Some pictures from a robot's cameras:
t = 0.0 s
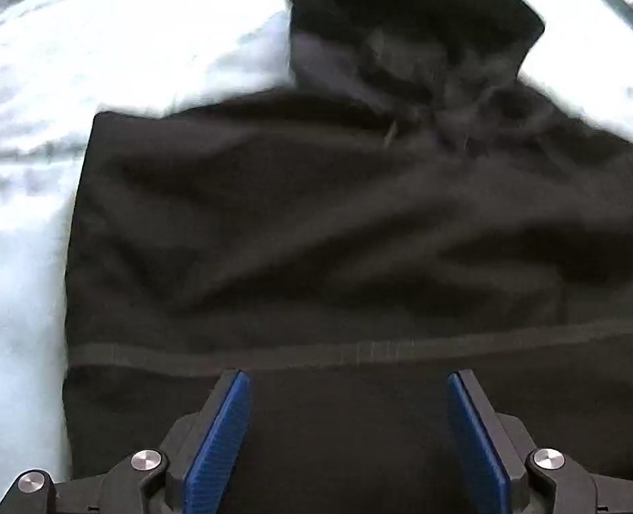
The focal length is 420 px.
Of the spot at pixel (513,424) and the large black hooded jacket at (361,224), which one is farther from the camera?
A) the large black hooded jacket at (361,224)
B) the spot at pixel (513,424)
A
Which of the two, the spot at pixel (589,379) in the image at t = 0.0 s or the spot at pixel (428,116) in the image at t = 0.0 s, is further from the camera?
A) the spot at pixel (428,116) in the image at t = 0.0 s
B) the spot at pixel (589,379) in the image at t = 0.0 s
A
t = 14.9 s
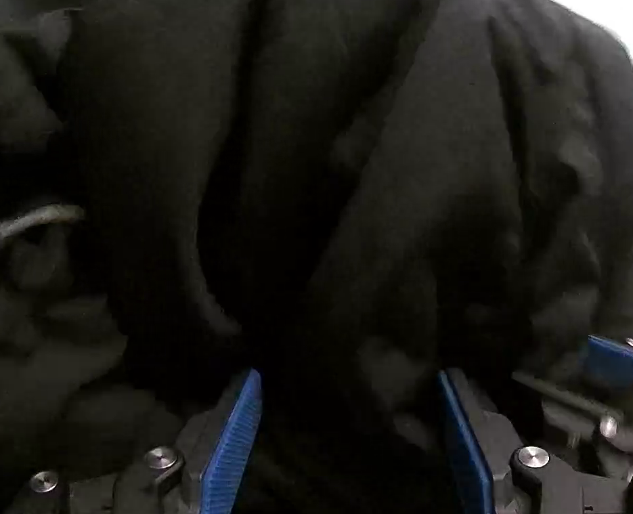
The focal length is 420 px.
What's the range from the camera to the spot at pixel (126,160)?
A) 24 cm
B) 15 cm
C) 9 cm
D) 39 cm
C
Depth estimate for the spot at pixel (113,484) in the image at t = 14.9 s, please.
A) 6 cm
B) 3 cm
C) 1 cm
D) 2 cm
A
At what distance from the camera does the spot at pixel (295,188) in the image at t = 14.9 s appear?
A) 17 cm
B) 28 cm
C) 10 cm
C
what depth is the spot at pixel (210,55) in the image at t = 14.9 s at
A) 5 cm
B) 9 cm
B
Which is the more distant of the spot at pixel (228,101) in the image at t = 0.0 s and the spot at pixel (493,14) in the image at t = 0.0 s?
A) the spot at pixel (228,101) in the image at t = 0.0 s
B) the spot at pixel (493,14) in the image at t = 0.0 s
B
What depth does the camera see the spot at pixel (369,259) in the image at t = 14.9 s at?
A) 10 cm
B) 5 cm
A
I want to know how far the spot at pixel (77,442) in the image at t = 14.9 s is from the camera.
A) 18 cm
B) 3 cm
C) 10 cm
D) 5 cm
C
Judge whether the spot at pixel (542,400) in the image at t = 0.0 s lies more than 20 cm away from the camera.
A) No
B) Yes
A
